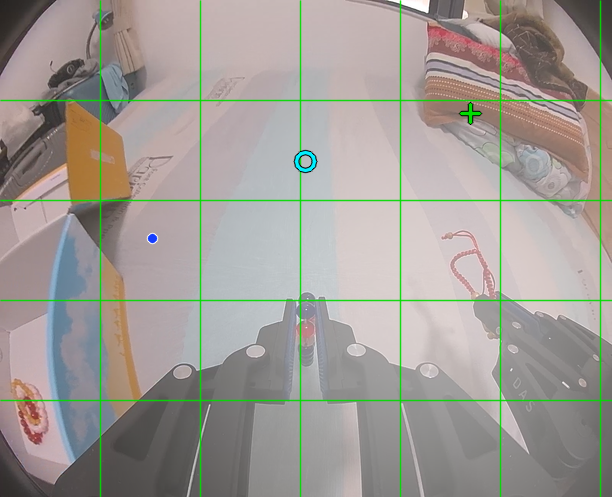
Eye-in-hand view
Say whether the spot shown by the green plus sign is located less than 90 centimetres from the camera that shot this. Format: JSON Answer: {"value": true}
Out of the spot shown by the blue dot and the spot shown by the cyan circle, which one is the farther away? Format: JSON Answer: {"value": "spot shown by the cyan circle"}
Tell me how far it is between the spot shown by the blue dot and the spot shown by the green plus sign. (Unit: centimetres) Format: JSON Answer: {"value_cm": 86.7}
